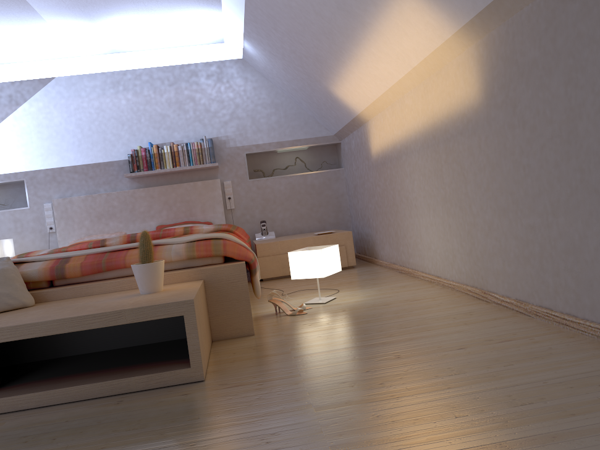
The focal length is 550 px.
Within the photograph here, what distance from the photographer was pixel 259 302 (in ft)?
12.0

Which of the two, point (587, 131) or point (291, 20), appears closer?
point (587, 131)

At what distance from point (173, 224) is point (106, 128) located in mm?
1193

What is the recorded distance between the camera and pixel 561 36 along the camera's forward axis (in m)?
1.91

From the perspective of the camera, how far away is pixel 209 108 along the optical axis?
562cm

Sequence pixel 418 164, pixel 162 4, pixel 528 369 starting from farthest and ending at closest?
pixel 162 4 > pixel 418 164 > pixel 528 369

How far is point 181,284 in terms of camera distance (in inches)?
101

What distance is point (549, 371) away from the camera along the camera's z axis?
1.65 m

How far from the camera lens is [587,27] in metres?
1.78

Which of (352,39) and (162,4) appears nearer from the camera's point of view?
(352,39)

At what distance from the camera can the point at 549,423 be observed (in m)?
1.31

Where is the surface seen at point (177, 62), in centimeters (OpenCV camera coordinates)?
(-126, -166, 558)

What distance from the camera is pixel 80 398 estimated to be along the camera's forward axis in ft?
6.45

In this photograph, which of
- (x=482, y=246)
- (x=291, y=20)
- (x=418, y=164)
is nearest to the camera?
(x=482, y=246)

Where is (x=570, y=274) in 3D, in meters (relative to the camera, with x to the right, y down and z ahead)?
(1.01, 0.19, 2.06)

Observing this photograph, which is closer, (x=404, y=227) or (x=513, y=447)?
(x=513, y=447)

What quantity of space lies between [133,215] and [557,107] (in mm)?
4333

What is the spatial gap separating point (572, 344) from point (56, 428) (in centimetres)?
172

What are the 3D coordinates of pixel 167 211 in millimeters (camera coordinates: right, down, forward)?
(-1327, -139, 5488)

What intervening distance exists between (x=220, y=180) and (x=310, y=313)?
291 centimetres

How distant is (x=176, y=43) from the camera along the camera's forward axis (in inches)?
215

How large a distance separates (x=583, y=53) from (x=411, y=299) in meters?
1.62

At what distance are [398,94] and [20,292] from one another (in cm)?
256
